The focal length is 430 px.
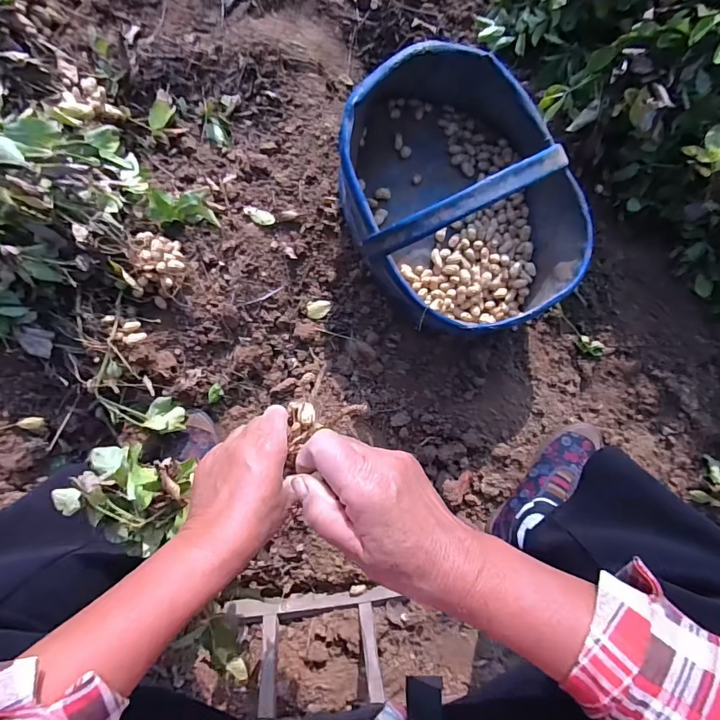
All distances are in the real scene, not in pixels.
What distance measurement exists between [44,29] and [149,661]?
33.00 inches

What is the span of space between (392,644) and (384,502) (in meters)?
0.576

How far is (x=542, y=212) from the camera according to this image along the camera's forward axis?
2.071ft

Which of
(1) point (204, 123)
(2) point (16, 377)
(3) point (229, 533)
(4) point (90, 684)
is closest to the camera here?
(4) point (90, 684)

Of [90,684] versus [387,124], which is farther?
[387,124]

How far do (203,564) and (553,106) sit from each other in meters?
0.735

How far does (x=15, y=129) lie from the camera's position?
46.0 cm

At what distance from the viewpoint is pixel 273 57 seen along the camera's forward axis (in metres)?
0.690

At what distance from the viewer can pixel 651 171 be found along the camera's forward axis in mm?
657

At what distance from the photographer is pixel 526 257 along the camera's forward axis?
2.100ft

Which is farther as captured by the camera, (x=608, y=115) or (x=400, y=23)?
(x=400, y=23)

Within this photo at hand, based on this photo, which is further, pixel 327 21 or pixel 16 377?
pixel 327 21

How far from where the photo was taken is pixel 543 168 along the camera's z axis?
485 millimetres

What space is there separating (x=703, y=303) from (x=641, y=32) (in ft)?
1.438

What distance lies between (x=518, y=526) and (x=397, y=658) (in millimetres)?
299

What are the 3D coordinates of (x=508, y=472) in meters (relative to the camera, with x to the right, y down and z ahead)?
(0.239, 0.181, 0.688)

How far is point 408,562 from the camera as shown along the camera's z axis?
240 mm

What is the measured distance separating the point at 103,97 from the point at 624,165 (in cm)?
80.4

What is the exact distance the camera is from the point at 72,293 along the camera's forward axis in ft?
1.834

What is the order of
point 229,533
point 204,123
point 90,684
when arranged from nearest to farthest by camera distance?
1. point 90,684
2. point 229,533
3. point 204,123

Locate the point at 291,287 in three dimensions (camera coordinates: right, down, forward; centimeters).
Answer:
(-10.7, -11.2, 66.8)

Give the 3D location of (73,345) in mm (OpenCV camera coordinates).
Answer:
(-374, -18, 560)

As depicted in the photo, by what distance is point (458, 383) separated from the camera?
0.695 metres
